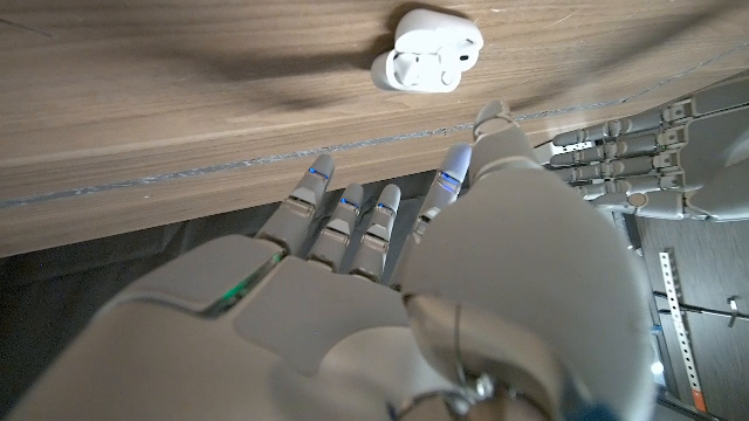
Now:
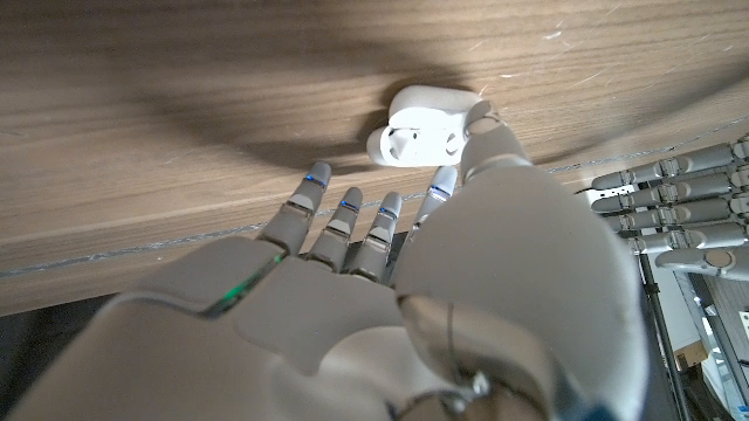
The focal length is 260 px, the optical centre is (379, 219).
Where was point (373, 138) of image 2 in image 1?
[379, 62]
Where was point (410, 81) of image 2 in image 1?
[413, 5]
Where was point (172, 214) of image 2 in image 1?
[171, 142]
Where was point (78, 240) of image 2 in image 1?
[72, 168]
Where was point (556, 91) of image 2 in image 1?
[535, 30]
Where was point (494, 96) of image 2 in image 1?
[483, 30]
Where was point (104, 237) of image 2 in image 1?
[98, 167]
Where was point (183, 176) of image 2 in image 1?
[192, 96]
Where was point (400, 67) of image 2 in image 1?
out of view
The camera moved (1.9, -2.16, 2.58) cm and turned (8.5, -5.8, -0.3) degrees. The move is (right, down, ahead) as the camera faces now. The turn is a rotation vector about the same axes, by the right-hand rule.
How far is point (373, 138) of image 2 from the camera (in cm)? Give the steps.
In image 1: (379, 62)
Lens distortion: small, but non-square pixels can throw off triangulation
Estimated depth ≈ 14.4 cm
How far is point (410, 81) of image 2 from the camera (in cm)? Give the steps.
In image 1: (413, 5)
Lens distortion: small, but non-square pixels can throw off triangulation
Estimated depth ≈ 12.5 cm
